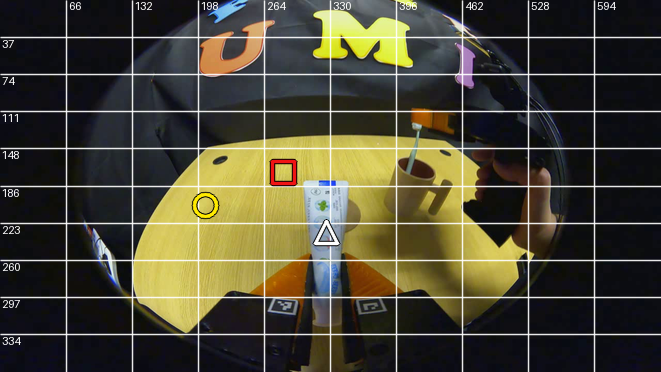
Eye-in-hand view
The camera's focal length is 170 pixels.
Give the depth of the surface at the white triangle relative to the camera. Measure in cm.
roughly 12.1 centimeters
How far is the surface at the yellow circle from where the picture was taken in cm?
roughly 28.3 centimeters
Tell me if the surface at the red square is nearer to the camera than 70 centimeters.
yep
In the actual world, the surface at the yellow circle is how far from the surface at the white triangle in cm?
roughly 31.3 centimeters
